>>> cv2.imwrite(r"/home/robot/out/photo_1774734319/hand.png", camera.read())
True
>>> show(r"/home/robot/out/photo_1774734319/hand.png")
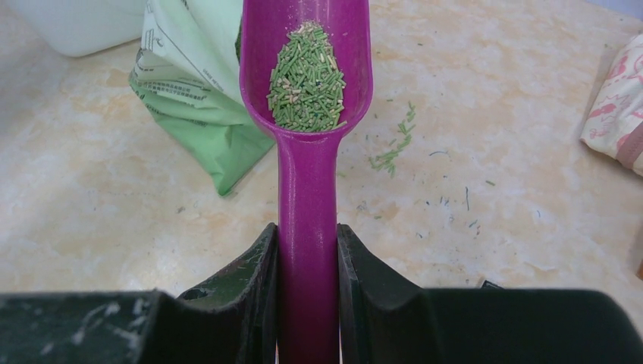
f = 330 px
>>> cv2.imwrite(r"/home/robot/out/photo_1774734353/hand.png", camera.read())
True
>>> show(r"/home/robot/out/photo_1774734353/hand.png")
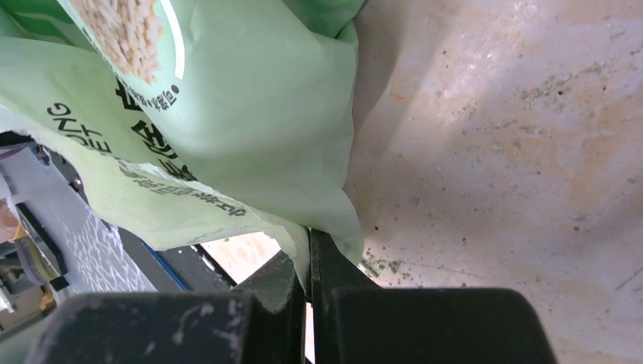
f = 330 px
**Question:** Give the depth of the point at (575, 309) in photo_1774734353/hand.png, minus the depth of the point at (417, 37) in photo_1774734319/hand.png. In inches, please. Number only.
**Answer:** -12.1

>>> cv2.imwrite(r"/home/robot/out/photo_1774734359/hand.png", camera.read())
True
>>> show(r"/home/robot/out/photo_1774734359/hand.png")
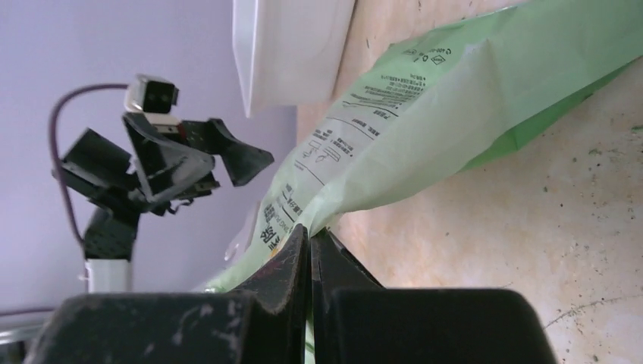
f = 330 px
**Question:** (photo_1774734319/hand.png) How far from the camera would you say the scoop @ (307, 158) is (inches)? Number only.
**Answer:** 5.0

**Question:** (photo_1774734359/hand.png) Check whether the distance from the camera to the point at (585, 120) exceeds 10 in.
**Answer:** No.

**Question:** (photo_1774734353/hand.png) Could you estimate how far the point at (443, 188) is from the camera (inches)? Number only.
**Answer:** 4.7

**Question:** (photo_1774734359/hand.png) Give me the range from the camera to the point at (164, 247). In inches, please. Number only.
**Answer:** 32.3

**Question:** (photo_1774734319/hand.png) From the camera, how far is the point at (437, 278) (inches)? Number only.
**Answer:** 11.0

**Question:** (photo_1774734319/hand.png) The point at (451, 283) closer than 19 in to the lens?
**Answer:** Yes.

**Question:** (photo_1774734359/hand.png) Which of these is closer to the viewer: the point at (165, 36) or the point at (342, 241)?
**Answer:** point at (342, 241)

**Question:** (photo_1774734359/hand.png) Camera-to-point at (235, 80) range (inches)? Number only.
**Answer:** 30.9

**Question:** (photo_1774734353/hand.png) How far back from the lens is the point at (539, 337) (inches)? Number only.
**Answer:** 1.3

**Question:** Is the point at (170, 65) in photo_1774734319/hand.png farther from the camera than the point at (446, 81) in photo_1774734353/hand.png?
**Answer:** Yes.

